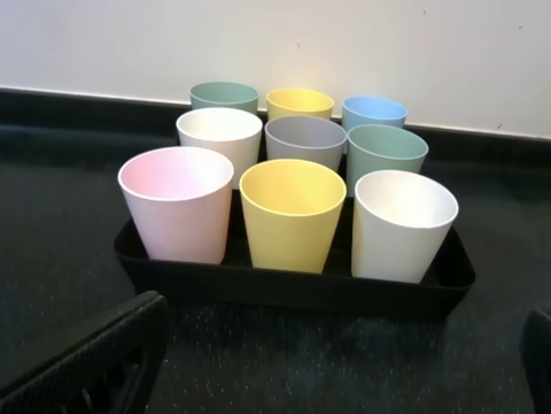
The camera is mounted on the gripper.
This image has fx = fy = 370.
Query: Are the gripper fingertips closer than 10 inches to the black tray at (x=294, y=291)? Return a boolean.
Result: true
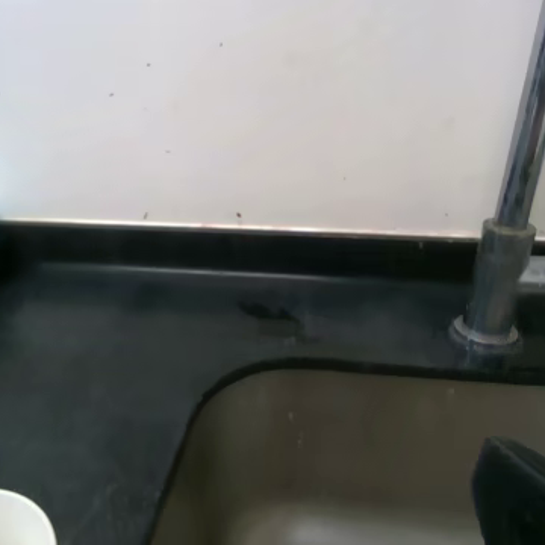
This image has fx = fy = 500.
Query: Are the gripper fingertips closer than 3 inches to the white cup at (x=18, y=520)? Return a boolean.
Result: false
